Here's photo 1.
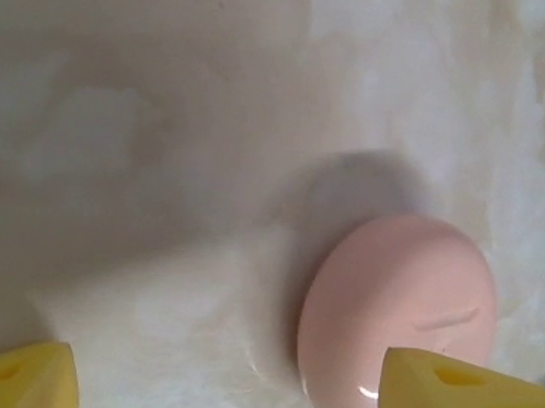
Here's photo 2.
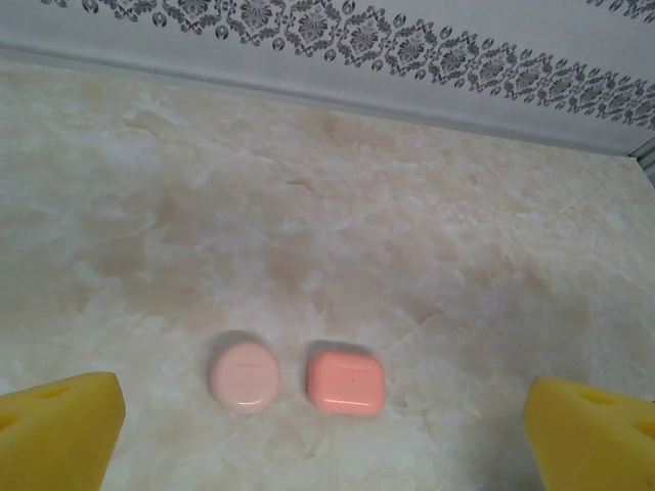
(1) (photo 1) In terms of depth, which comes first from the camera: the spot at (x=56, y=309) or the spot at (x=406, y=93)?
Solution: the spot at (x=56, y=309)
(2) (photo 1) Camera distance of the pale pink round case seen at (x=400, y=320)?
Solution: 0.116 m
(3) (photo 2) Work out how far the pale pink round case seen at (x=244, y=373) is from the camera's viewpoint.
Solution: 0.277 m
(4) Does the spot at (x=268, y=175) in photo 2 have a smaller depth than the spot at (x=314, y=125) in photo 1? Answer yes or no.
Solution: no
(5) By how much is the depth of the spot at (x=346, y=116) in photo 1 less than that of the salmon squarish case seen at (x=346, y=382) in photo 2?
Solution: 0.170 m
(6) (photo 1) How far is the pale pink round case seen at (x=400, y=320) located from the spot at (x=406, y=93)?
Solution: 0.052 m
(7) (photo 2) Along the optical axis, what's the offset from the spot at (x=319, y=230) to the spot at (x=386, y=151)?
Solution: 0.085 m
